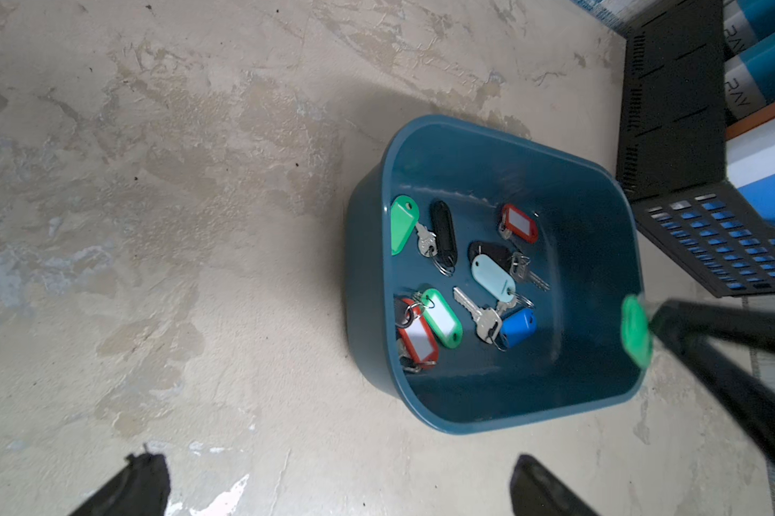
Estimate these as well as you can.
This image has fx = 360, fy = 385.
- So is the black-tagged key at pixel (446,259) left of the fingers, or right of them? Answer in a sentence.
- Aligning the TCP with the black-tagged key at pixel (446,259) requires a shift to the right.
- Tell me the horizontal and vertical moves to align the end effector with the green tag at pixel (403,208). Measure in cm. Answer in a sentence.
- Aiming the tool tip at the green tag at pixel (403,208) without moving forward requires 4.6 cm to the right and 0.7 cm up.
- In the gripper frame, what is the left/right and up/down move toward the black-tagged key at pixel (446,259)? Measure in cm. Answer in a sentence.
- Aligning the claw with the black-tagged key at pixel (446,259) in the gripper frame takes 8.0 cm to the right and 2.8 cm down.
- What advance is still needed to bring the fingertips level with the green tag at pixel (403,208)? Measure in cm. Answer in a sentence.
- The fingertips would draw level with the green tag at pixel (403,208) after a forward move of 18.9 cm.
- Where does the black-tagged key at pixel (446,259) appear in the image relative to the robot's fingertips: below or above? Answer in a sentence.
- In the image, the black-tagged key at pixel (446,259) is above the robot's fingertips.
